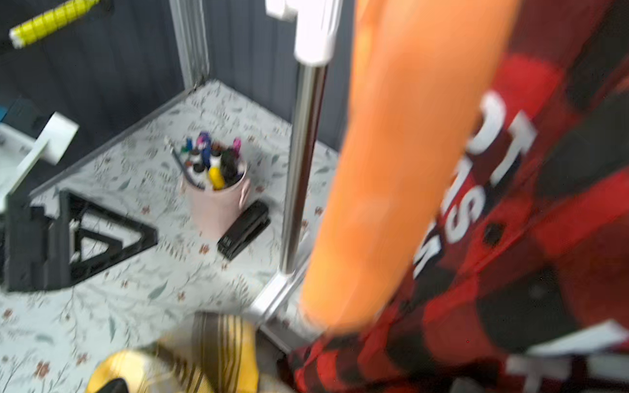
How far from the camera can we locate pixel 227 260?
519 mm

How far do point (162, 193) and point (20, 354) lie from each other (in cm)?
29.0

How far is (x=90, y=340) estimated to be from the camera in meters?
0.42

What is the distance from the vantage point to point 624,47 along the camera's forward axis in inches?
5.46

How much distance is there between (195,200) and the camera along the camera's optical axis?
0.47 m

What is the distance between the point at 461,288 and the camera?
178 millimetres

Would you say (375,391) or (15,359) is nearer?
(375,391)

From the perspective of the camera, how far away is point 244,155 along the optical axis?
0.66m

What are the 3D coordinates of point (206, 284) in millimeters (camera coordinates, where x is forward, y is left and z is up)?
(491, 169, -128)

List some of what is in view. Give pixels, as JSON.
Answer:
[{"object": "bare hanger", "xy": [400, 130]}]

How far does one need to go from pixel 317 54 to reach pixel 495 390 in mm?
206

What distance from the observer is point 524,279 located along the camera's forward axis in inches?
5.72

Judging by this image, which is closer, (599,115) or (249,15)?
(599,115)

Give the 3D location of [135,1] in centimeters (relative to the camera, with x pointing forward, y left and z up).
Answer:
(59.4, 32.8, 33.1)

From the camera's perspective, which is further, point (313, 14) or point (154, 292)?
point (154, 292)

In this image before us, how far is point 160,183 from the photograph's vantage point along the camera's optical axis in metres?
0.59

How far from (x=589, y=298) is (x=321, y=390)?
9.87 inches

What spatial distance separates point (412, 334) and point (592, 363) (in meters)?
0.09
